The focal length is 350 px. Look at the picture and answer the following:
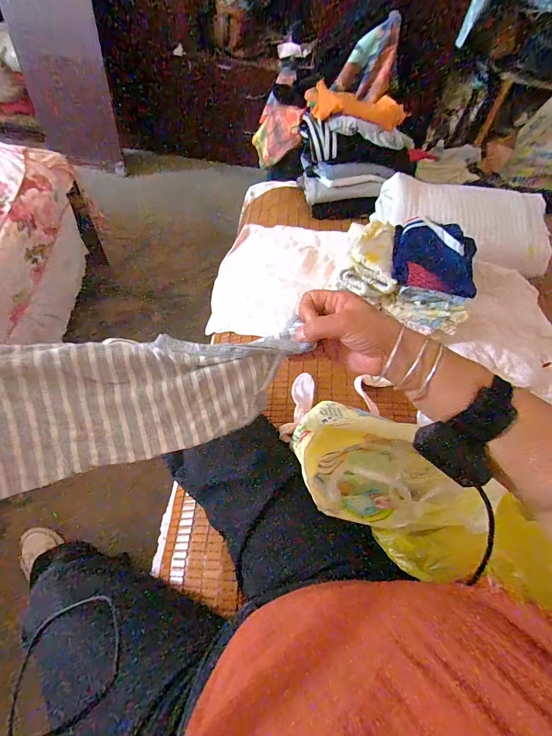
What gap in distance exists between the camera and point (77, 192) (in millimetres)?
1413

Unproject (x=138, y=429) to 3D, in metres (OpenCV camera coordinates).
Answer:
(-0.141, 0.063, 0.360)

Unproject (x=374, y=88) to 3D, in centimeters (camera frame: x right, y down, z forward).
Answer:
(30.1, -85.5, 107.6)

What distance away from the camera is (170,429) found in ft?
1.204

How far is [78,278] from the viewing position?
146.5 centimetres

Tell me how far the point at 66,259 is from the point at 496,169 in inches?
75.73

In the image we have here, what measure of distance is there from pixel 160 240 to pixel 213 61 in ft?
2.529

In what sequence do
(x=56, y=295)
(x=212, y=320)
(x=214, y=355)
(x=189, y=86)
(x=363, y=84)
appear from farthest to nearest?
(x=189, y=86) → (x=56, y=295) → (x=363, y=84) → (x=212, y=320) → (x=214, y=355)

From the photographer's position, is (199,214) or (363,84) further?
(199,214)

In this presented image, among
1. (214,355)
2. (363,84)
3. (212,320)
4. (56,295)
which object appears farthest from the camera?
(56,295)

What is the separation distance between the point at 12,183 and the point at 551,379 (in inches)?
64.02

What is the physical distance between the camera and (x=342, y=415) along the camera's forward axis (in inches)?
21.64

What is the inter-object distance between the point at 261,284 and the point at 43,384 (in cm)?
63.0

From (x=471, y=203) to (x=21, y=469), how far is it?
130.0 cm

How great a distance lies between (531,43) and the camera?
5.751 feet

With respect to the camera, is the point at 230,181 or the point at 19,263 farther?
the point at 230,181

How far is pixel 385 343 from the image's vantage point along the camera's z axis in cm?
34.3

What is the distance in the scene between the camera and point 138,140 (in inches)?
62.01

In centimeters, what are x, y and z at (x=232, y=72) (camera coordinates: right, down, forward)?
(-19.0, -128.2, 152.2)

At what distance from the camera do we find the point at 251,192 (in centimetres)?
126.1

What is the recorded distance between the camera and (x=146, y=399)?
1.207 feet

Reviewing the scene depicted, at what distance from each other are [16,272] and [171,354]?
1.048 m

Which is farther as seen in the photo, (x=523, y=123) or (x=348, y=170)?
(x=523, y=123)
